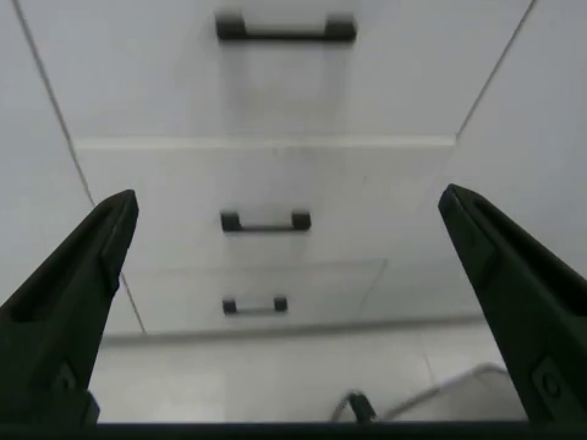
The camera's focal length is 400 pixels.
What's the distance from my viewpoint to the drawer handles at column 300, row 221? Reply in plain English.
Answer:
The distance between the camera and the drawer handles at column 300, row 221 comes out to 46.5 cm.
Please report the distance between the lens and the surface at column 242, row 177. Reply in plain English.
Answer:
The z-distance from the camera to the surface at column 242, row 177 is 41.3 cm.
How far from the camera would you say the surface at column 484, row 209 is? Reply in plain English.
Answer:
The camera is separated from the surface at column 484, row 209 by 12.0 cm.
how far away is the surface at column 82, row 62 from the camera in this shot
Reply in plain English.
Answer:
The distance between the camera and the surface at column 82, row 62 comes out to 29.2 cm.
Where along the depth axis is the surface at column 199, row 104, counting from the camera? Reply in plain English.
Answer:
The range from the camera to the surface at column 199, row 104 is 33.9 cm.
